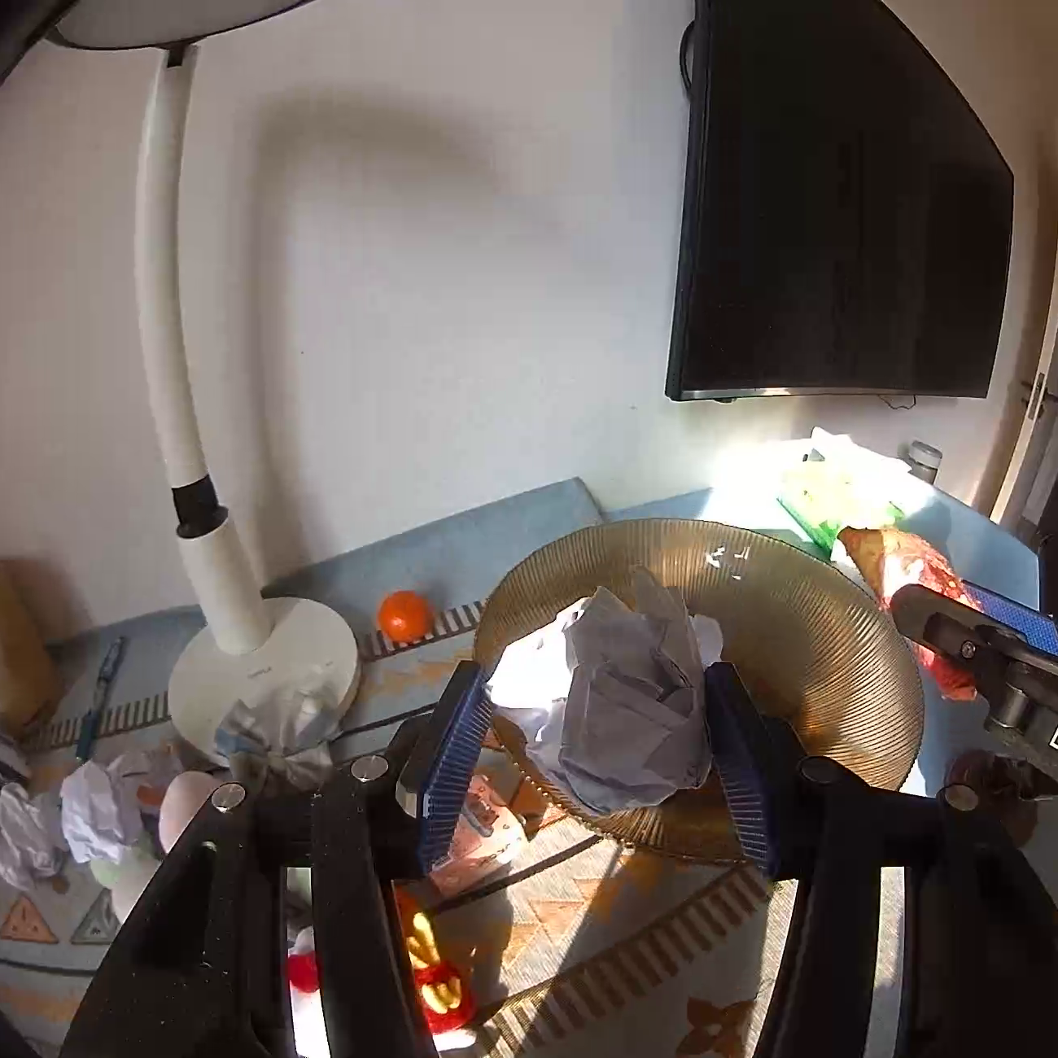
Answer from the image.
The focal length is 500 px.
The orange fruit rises 0.033 m from the table.
